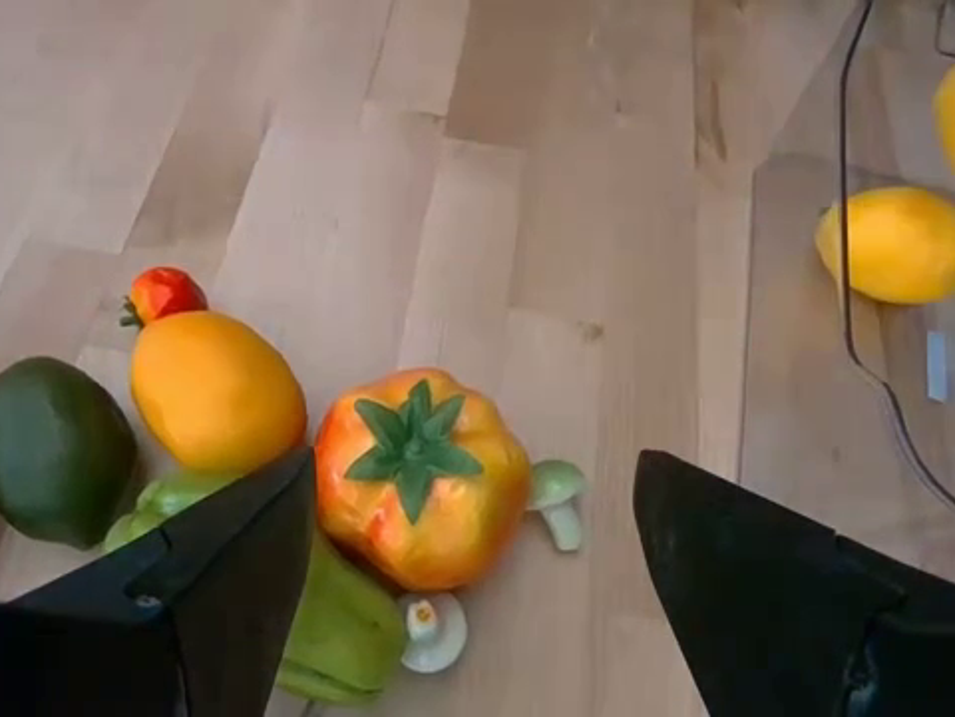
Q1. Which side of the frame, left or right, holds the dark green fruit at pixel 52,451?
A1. left

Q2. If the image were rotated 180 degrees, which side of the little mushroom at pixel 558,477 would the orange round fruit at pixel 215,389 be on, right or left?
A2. right

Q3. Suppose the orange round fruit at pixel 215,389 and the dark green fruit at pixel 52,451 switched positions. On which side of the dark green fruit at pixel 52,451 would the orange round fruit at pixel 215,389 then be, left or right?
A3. left

